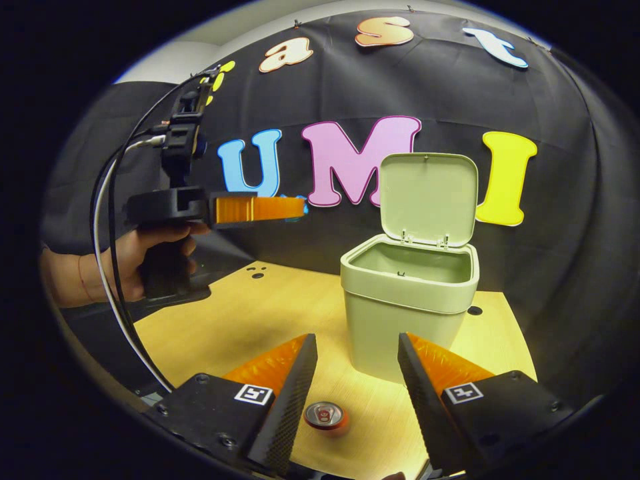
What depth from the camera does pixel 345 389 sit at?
1.064 feet

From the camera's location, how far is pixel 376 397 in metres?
0.290

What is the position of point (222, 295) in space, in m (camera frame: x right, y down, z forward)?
(-0.386, 0.231, 0.738)

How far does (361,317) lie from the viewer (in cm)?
30.3

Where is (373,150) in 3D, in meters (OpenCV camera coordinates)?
(0.134, -0.278, 0.520)

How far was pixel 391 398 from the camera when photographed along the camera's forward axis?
27.9 centimetres

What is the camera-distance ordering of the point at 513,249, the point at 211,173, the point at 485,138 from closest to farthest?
the point at 485,138, the point at 513,249, the point at 211,173

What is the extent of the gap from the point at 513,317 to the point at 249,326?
79.9 cm

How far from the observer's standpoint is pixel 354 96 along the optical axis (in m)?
0.471

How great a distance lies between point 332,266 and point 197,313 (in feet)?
1.804

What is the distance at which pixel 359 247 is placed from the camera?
0.371 meters

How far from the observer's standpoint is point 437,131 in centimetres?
41.1

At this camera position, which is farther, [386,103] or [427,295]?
[386,103]

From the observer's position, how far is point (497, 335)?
1.180 feet

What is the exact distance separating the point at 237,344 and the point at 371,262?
426mm

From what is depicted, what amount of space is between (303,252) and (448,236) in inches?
22.64
